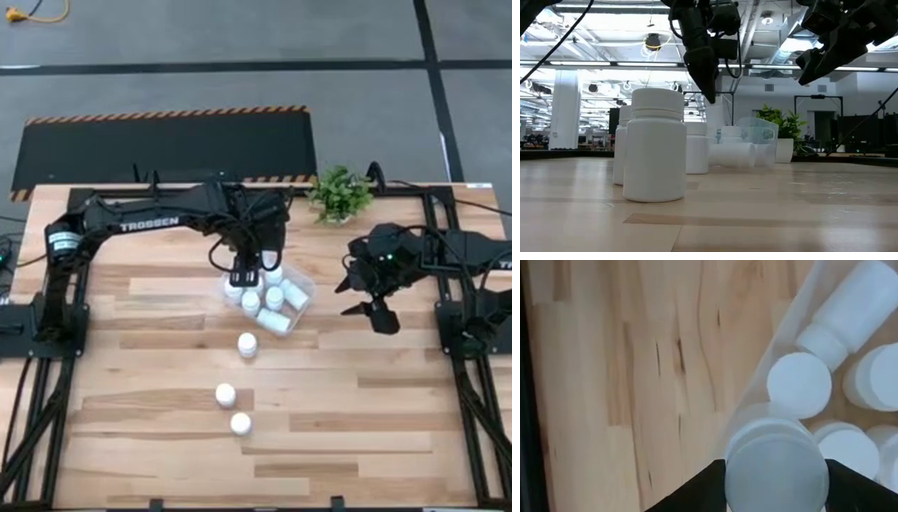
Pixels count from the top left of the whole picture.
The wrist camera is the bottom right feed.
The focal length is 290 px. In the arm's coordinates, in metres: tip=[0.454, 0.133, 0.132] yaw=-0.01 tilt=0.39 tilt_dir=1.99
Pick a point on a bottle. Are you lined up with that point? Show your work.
Bottle: pixel (775, 479)
Where the gripper would land: (778, 474)
Error right in the image ≈ 0.001 m
Error up in the image ≈ 0.000 m
Image right, in the arm's axes = (cos(yaw), sin(yaw)) = (cos(-0.01), sin(-0.01)) = (1.000, -0.010)
Image up, in the arm's axes = (-sin(yaw), cos(yaw)) = (0.010, 1.000)
Move = error right × image right + error up × image up = 0.001 × (1.000, -0.010) + 0.000 × (0.010, 1.000) = (0.001, 0.000) m
New position = tip + move = (0.454, 0.133) + (0.001, 0.000) = (0.455, 0.133) m
Length of the move = √(0.001² + 0.000²) = 0.001 m
Lined up (within 0.02 m)? 0.001 < 0.02, so yes
